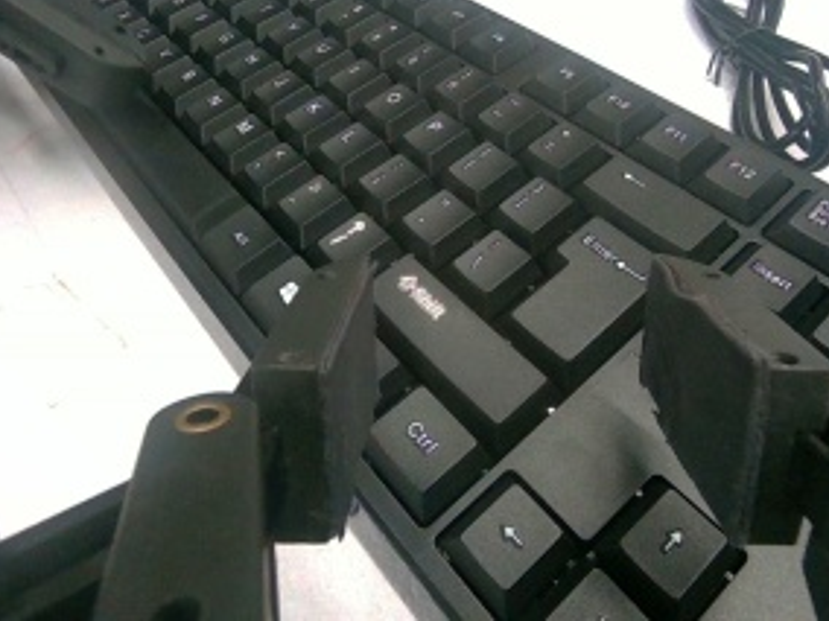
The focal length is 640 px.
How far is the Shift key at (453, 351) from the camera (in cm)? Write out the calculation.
Physical size ≈ 1.8 cm
Edge pixels: (423, 382), (483, 322)
Size in the image = √((483 − 423)² + (382 − 322)²) = 85 px
Depth = focal length × physical size ÷ size in the image = 640 × 1.8 ÷ 85 = 13.6 cm
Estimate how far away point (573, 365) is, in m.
0.13
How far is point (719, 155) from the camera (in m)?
0.16
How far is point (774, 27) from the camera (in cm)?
20.8
